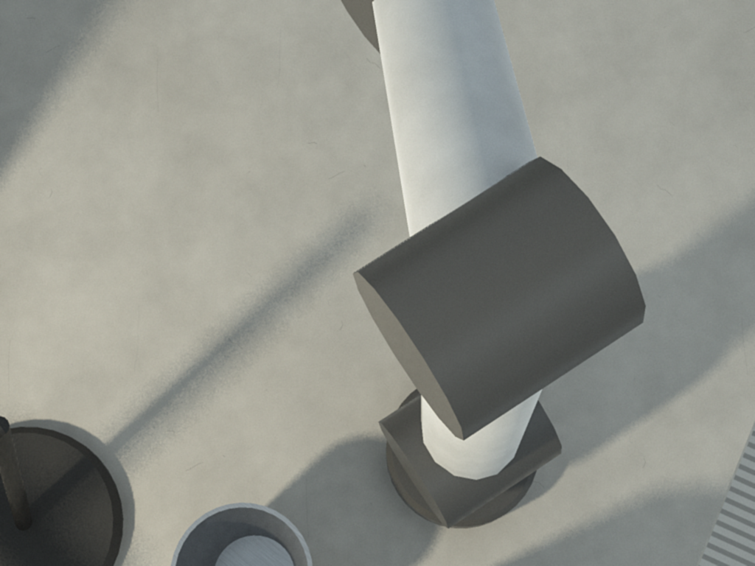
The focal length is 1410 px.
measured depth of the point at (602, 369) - 103.7 cm
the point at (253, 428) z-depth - 102.7 cm
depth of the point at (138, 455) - 102.2 cm
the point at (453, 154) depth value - 60.4 cm
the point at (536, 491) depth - 101.8 cm
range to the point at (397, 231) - 106.0 cm
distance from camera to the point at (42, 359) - 103.8 cm
